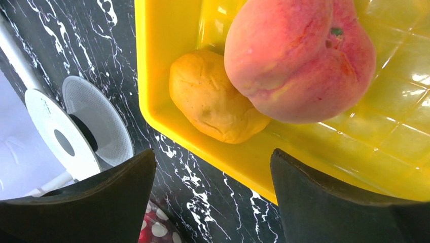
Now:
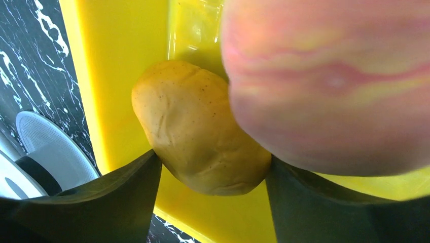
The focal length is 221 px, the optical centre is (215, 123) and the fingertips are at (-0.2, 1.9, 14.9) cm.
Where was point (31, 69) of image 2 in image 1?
[82, 37]
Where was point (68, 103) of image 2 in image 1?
[110, 67]
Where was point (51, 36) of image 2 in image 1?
[104, 8]
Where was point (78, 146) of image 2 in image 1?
[114, 107]
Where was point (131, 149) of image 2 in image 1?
[165, 96]
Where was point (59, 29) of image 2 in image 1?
[112, 2]
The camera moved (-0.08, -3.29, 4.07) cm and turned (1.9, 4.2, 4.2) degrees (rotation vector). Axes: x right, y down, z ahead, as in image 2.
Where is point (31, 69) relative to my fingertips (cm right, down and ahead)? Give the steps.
Same point in image 1: (82, 37)
Lens distortion: small
With the camera's turn undone = (82, 37) rotated by (-1.9, -4.2, -4.2) degrees = (55, 52)
Parallax in x = 55 - 31 = 24 px
Pixels from centre = 55 - 215 = -160 px
Depth = (focal length · move right - pixels from centre · move ahead) / parallax = (221 · (-0.08) - (-160) · 4.07) / 24 = (-17.68 - (-651.2)) / 24 = 633.52 / 24 = 26.4 cm
Right of the camera ≈ -22.4 cm
Down from the camera ≈ -6.6 cm
Offset = (right, down, depth) - fingertips = (-22.4, -6.6, 26.4) - (-0.2, 1.9, 14.9) = (-22.2, -8.5, 11.5) cm
Between the fingers? no
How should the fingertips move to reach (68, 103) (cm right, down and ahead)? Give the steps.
Same point in image 1: (110, 67)
Lens distortion: small
With the camera's turn undone = (110, 67) rotated by (-1.9, -4.2, -4.2) degrees = (87, 81)
Parallax in y = 81 - 103 = -22 px
Pixels from centre = 81 - 123 = -42 px
Depth = (focal length · move down - pixels from centre · move ahead) / parallax = (221 · (-3.29) - (-42) · 4.07) / (-22) = (-727.09 - (-170.94)) / (-22) = -556.15 / (-22) = 25.3 cm
Right of the camera ≈ -17.0 cm
Down from the camera ≈ -2.4 cm
Offset = (right, down, depth) - fingertips = (-17.0, -2.4, 25.3) - (-0.2, 1.9, 14.9) = (-16.8, -4.3, 10.4) cm
Between the fingers? no
